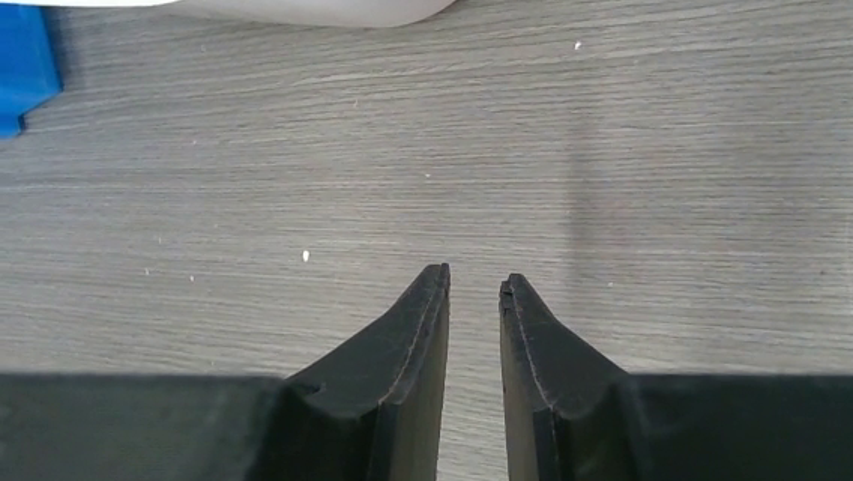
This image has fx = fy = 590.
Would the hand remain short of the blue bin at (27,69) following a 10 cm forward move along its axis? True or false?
true
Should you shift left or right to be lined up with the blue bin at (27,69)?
Left, as far as I can tell.
